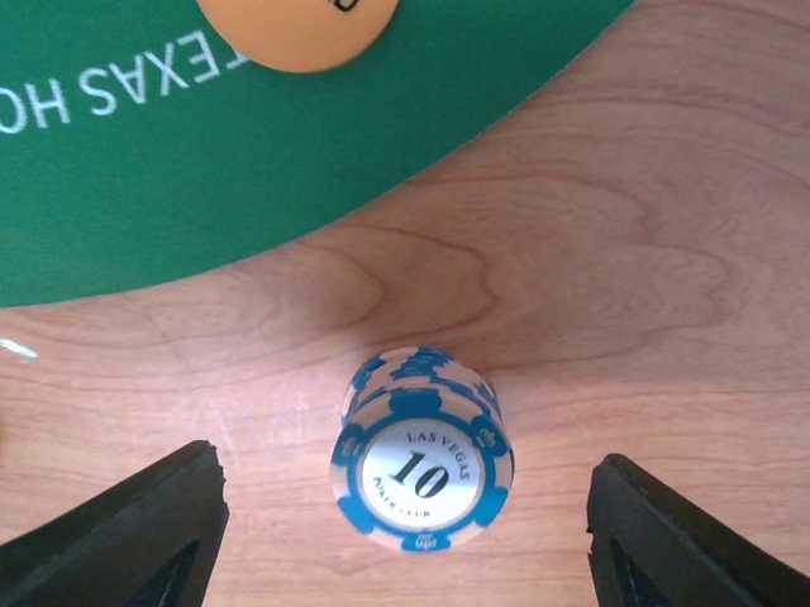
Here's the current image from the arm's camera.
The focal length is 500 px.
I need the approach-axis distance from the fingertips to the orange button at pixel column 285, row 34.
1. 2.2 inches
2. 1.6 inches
1
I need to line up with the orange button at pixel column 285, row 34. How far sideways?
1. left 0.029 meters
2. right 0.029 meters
1
